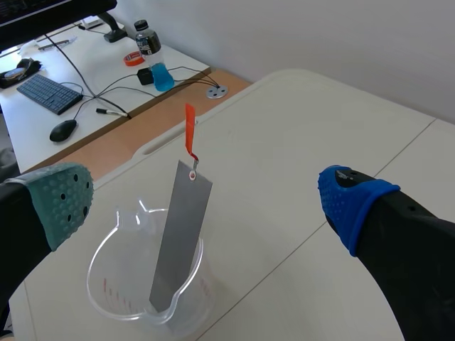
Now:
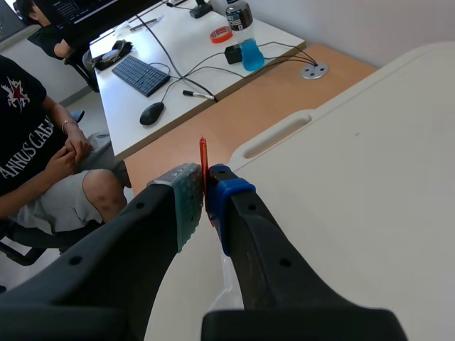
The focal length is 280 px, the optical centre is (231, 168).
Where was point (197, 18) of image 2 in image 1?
[112, 42]
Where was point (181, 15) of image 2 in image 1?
[95, 39]
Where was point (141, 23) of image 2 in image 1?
[51, 43]
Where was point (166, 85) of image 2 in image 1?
[79, 104]
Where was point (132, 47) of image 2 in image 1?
[41, 66]
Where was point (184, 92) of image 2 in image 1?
[97, 110]
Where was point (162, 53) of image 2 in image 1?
[74, 73]
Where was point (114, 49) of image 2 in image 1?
[19, 67]
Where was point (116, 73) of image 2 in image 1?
[22, 91]
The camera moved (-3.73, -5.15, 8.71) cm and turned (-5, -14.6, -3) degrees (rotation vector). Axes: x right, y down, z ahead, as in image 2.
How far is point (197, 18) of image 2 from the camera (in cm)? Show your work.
In image 1: (112, 42)
Lens distortion: small
Corrected for the turn = (112, 42) rotated by (5, 14.6, 3) degrees = (193, 17)
Disparity in x = 193 - 197 = -4 px, too small to triangulate
Estimated depth ≈ 130.9 cm
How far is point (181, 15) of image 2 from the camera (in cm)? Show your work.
In image 1: (95, 39)
Lens distortion: small
Corrected for the turn = (95, 39) rotated by (5, 14.6, 3) degrees = (178, 15)
Disparity in x = 178 - 181 = -3 px, too small to triangulate
Estimated depth ≈ 140.5 cm
